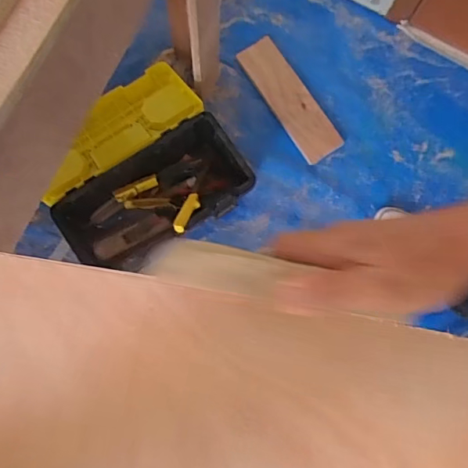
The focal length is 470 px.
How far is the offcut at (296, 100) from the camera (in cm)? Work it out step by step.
Endpoints: (251, 44), (329, 155)
Real size ≈ 34.4 cm
Size in pixels = √((329 − 251)² + (155 − 44)²) = 136 px
Distance = focal length × real size / size in pixels = 470 × 34.4 / 136 = 118.9 cm
